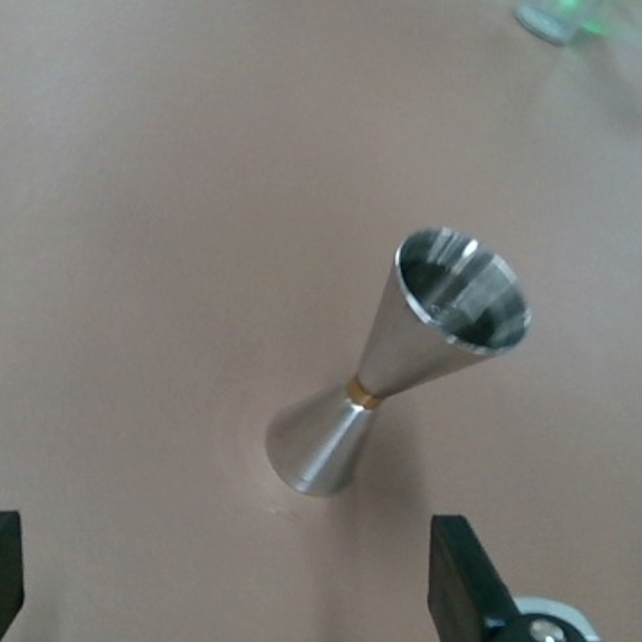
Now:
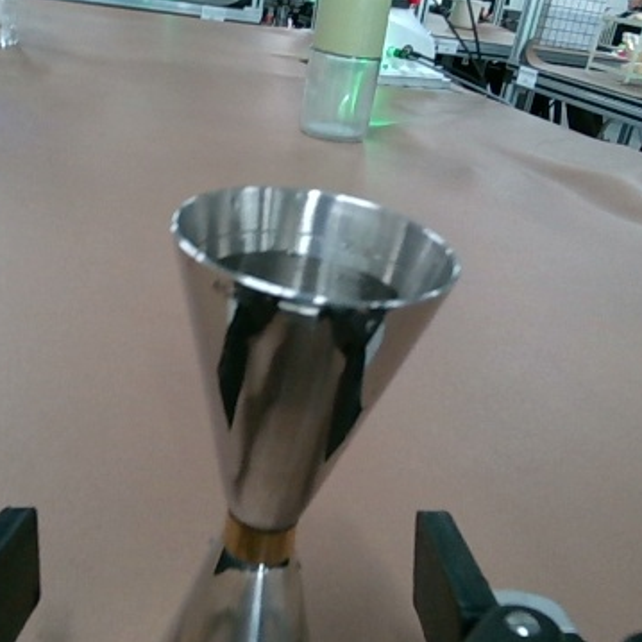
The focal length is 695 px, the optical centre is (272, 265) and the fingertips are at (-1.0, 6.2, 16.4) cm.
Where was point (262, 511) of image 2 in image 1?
[373, 383]
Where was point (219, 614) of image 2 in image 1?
[324, 416]
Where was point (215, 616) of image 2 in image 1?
[322, 416]
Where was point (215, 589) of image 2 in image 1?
[334, 404]
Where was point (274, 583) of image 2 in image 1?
[362, 416]
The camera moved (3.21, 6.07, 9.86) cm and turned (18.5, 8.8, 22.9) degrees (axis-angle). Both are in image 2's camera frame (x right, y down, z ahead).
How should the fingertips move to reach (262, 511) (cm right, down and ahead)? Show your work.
Same point in image 1: (373, 383)
Lens distortion: small
With the camera's turn undone = (373, 383) rotated by (-18.5, -8.8, -22.9) degrees = (361, 592)
Disparity in x = 361 - 262 = 99 px
Pixels from centre = 361 - 272 = 89 px
Depth = (focal length * move right - pixels from centre * move ahead) / disparity = (695 * 3.21 - 89 * 9.86) / 99 = (2230.95 - 877.54) / 99 = 1353.41 / 99 = 13.7 cm
Right of the camera = (x - centre x) * depth / focal length = (262 - 272) * 13.7 / 695 = -0.2 cm
Down from the camera = (y - centre y) * depth / focal length = (511 - 265) * 13.7 / 695 = 4.8 cm
From the fingertips = (right, down, depth) - fingertips = (-0.2, 4.8, 13.7) - (-1.0, 6.2, 16.4) = (0.8, -1.4, -2.7) cm
Between the fingers? maybe
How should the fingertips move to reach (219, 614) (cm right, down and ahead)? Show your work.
Same point in image 1: (324, 416)
Lens distortion: small
With the camera's turn undone = (324, 416) rotated by (-18.5, -8.8, -22.9) degrees = (329, 654)
Disparity in x = 329 - 219 = 110 px
Pixels from centre = 329 - 272 = 57 px
Depth = (focal length * move right - pixels from centre * move ahead) / disparity = (695 * 3.21 - 57 * 9.86) / 110 = (2230.95 - 562.02) / 110 = 1668.93 / 110 = 15.2 cm
Right of the camera = (x - centre x) * depth / focal length = (219 - 272) * 15.2 / 695 = -1.2 cm
Down from the camera = (y - centre y) * depth / focal length = (614 - 265) * 15.2 / 695 = 7.6 cm
From the fingertips = (right, down, depth) - fingertips = (-1.2, 7.6, 15.2) - (-1.0, 6.2, 16.4) = (-0.2, 1.4, -1.2) cm
Between the fingers? maybe
